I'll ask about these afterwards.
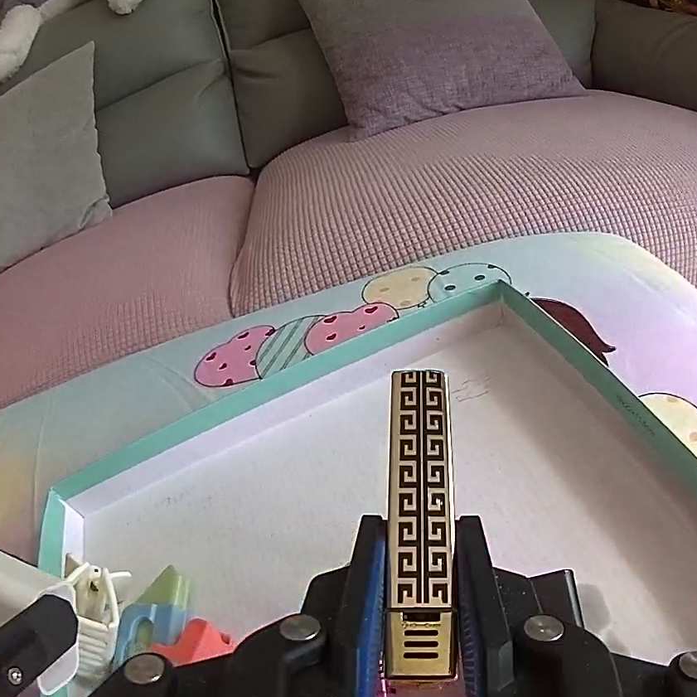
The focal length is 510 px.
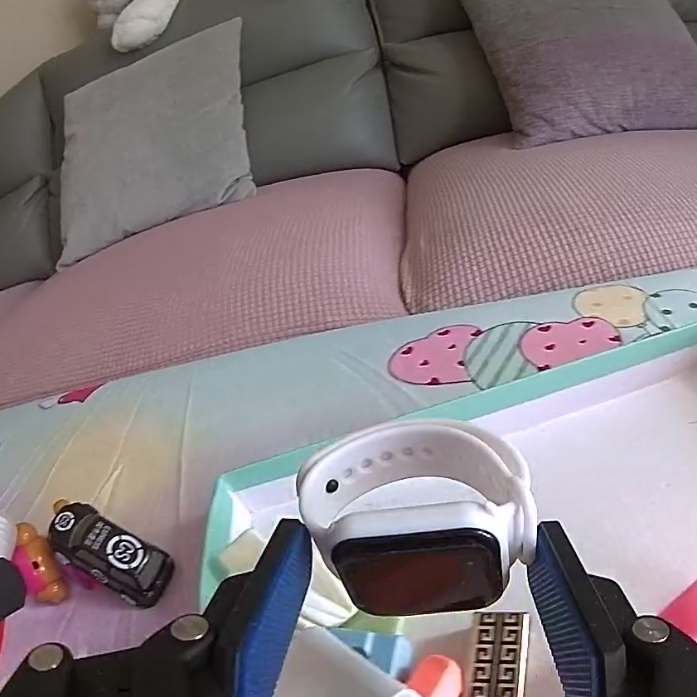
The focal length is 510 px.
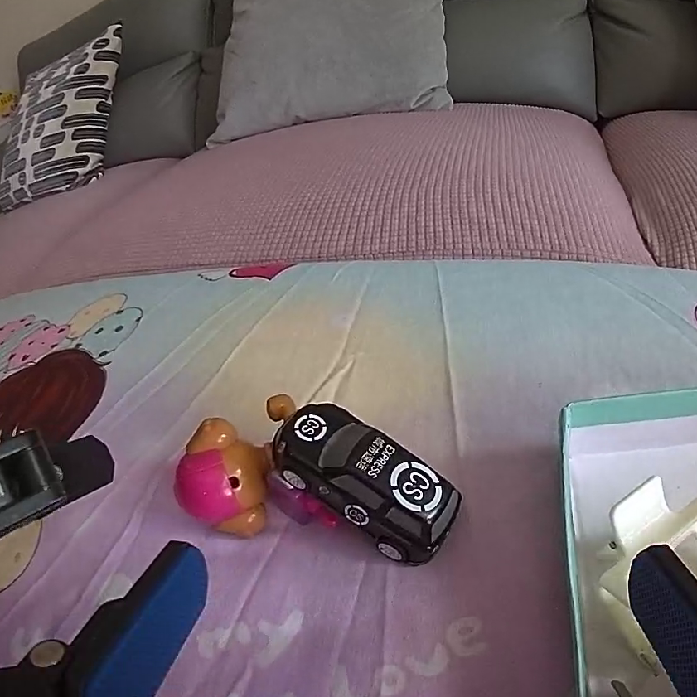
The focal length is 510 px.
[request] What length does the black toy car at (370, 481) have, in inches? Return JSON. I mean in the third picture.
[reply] {"answer_in": 2.9}
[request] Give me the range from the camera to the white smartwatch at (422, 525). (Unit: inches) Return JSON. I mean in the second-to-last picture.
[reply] {"answer_in": 4.0}
